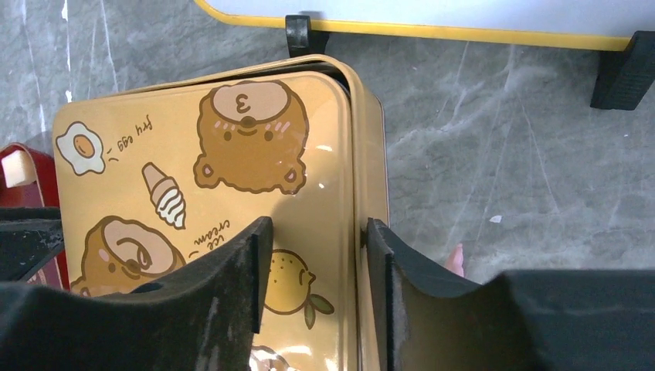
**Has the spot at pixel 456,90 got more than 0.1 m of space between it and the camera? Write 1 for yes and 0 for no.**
1

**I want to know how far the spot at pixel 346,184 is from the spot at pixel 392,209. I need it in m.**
0.070

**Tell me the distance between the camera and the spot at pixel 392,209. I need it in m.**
0.194

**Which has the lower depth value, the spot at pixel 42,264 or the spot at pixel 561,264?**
spot at pixel 561,264

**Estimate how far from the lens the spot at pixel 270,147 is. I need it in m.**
0.144

